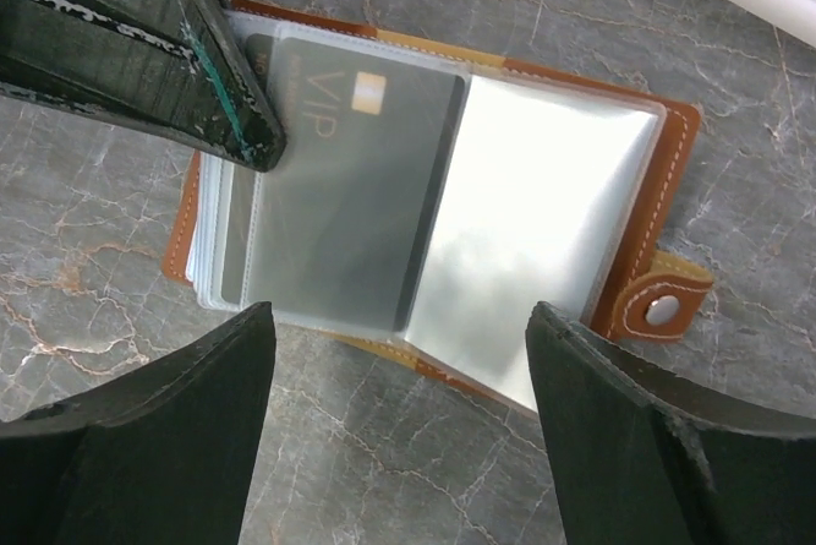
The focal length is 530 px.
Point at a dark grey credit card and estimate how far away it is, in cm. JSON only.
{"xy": [371, 107], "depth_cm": 15.4}
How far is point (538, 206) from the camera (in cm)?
14.8
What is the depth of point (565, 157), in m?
0.143
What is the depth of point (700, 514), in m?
0.063
